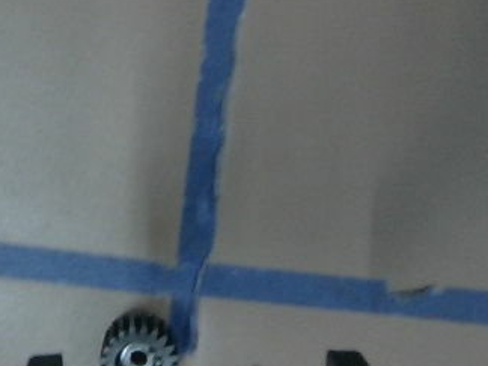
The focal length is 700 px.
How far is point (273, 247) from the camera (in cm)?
19.7
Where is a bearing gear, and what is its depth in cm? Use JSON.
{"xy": [140, 353], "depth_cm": 19.8}
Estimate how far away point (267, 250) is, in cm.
19.7
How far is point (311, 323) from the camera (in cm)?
20.0
